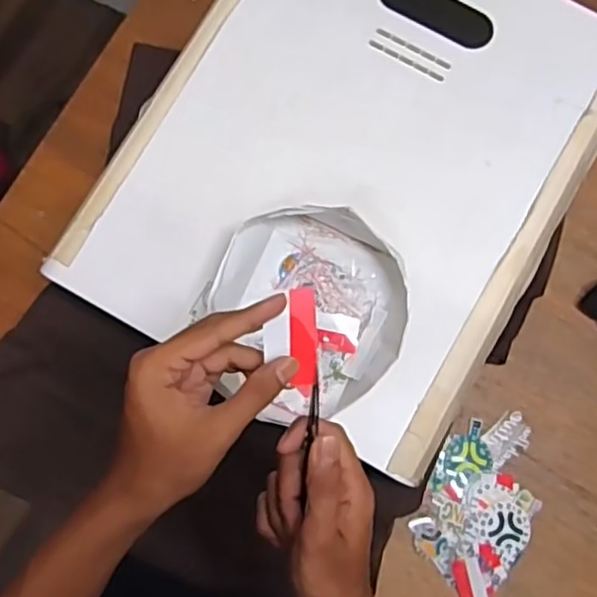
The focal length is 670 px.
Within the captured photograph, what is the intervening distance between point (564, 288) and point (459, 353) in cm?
26.0

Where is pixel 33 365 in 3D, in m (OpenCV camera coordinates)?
(-0.278, 0.071, 0.699)

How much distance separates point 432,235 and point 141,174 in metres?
0.28

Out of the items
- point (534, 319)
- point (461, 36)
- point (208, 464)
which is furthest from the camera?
point (534, 319)

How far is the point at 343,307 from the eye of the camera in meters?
0.61

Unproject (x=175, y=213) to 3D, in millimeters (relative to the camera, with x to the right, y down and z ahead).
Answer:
(-116, -79, 630)

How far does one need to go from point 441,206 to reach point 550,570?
1.405 feet

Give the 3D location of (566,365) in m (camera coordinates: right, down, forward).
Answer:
(0.317, 0.080, 0.784)

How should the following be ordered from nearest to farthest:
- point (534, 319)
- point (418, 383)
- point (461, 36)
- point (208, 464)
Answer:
point (208, 464) < point (418, 383) < point (461, 36) < point (534, 319)

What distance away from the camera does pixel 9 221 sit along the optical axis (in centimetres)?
79.7

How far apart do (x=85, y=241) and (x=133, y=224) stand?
0.05m

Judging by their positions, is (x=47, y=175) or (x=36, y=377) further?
(x=47, y=175)

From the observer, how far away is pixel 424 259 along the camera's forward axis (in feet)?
2.08

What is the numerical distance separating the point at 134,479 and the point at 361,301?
0.948ft

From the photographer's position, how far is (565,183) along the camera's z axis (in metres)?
0.65

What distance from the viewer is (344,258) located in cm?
62.2

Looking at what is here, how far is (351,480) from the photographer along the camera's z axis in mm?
430

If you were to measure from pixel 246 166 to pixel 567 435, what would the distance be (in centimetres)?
47.9

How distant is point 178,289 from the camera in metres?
0.62

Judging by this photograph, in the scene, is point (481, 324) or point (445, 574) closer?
point (481, 324)

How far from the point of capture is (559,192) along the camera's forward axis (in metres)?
0.64

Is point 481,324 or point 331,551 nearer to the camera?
point 331,551

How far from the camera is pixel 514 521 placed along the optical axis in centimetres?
74.1
